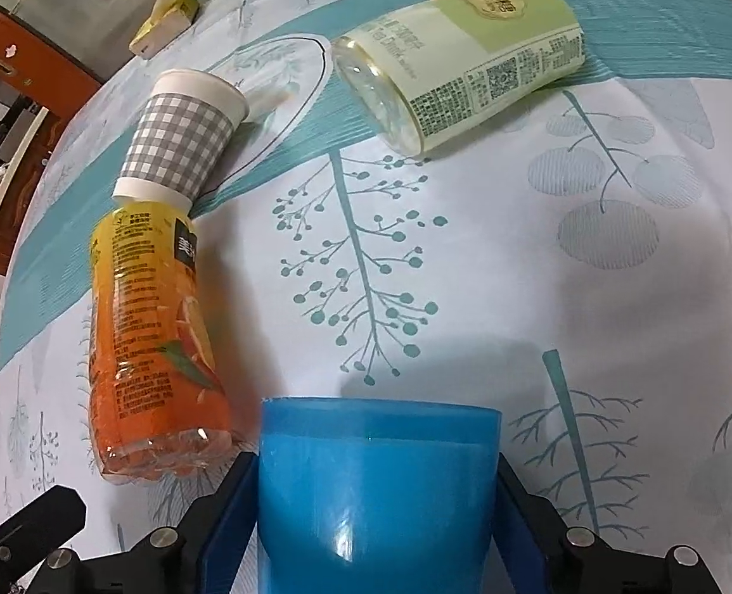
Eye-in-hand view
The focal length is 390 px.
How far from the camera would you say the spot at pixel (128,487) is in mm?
195 millimetres
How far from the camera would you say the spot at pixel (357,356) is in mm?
166 millimetres
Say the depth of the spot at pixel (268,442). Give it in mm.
101 millimetres
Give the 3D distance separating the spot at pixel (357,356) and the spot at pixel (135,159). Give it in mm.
189 millimetres
